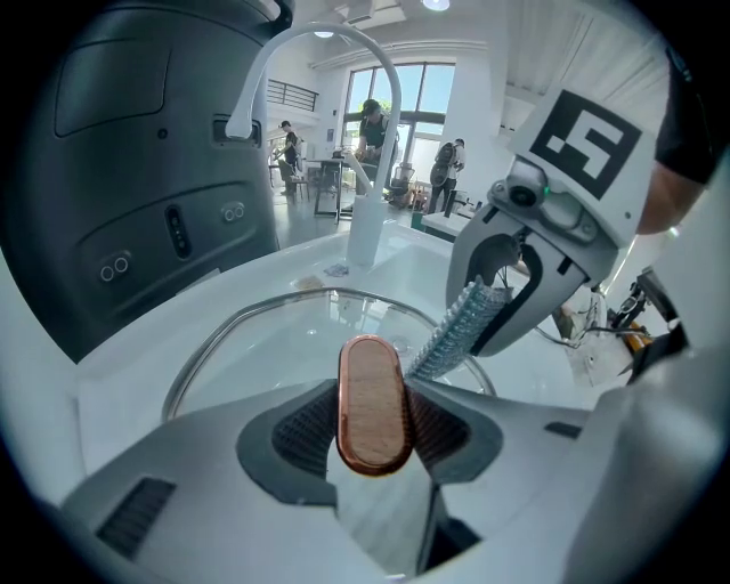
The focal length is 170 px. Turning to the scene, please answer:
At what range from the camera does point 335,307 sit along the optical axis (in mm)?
224

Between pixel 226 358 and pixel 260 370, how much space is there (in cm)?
3.9

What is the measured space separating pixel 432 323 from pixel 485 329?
0.374 feet

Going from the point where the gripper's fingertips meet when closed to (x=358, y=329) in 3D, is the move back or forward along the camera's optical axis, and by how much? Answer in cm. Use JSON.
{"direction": "forward", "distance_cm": 10.1}

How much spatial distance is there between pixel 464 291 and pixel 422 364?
5.6 centimetres

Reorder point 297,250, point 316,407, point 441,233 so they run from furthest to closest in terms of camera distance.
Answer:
point 441,233
point 297,250
point 316,407

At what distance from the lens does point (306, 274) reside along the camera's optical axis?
10.38 inches

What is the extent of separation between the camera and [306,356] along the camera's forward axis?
0.554 ft

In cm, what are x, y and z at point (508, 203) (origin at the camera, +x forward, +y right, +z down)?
(9.7, 10.5, -6.5)

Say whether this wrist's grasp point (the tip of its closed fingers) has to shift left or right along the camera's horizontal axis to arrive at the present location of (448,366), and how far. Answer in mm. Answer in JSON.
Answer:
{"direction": "right", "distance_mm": 55}

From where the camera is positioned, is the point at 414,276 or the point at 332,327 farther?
the point at 414,276

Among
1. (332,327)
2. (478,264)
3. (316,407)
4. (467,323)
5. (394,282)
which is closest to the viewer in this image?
(316,407)

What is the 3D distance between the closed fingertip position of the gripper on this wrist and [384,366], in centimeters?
1.3

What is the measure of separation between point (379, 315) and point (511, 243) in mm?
171

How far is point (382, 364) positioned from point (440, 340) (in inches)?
1.51

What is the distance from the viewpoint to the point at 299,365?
159 mm

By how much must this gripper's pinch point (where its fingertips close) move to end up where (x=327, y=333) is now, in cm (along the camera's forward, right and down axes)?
(8.6, -5.3, -0.4)

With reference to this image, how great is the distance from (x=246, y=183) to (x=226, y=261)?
175 millimetres

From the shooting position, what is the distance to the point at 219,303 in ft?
0.567

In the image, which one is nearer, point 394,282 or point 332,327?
point 332,327

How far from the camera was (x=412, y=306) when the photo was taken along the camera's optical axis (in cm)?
26.2

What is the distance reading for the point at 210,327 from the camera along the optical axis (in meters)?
0.150

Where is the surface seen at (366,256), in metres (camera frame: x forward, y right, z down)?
(0.310, 0.002, -0.065)

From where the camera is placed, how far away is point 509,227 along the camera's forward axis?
4.13 inches

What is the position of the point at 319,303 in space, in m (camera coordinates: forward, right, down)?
(0.220, -0.060, 0.017)

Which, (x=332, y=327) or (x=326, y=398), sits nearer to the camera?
(x=326, y=398)

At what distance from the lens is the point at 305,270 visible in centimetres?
26.9
